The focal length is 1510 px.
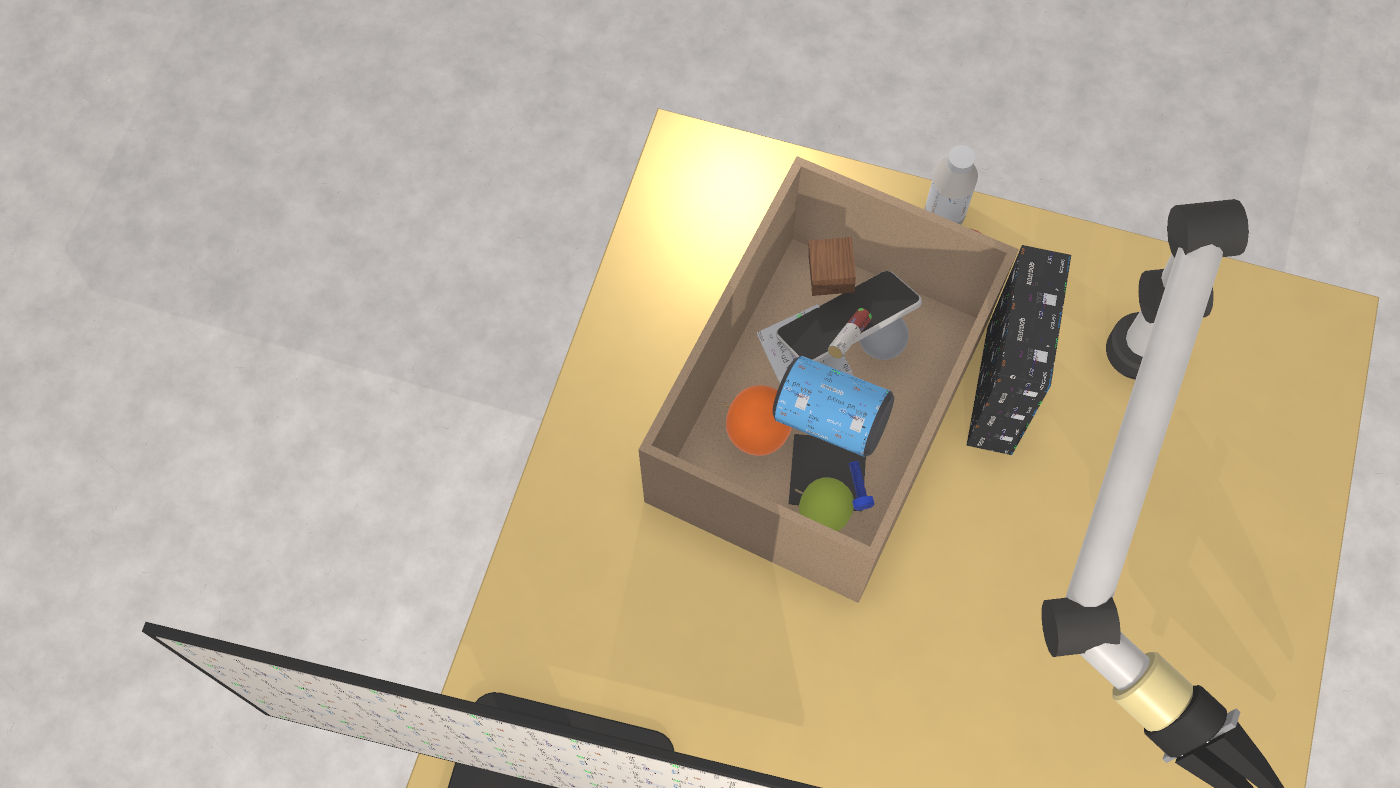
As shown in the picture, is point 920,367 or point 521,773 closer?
point 521,773

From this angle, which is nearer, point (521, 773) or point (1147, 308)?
point (521, 773)

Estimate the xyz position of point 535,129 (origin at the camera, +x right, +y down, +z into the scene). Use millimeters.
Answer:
(-303, -487, 2770)

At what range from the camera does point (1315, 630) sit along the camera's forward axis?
1617 mm

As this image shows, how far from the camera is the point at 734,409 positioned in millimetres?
1642

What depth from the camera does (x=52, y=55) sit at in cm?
283.2

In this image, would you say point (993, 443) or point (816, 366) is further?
point (993, 443)

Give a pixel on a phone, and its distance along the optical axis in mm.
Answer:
[839, 311], 1657 mm

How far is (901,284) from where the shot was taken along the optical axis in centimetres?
166.4

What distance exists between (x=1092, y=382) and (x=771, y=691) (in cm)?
51.5

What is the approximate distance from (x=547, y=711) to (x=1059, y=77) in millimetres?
1753

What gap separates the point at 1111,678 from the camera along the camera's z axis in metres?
1.45

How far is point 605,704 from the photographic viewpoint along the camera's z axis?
1588mm

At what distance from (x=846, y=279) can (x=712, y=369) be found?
17.7 centimetres

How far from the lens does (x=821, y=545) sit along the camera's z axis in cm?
151.2

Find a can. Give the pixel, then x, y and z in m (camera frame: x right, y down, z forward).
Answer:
(833, 406), at (0.137, 0.013, 1.542)

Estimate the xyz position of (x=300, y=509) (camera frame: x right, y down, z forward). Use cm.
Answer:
(-66.1, 19.1, 249.4)

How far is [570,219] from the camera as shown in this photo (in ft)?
8.86

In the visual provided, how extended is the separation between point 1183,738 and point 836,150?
1.54m
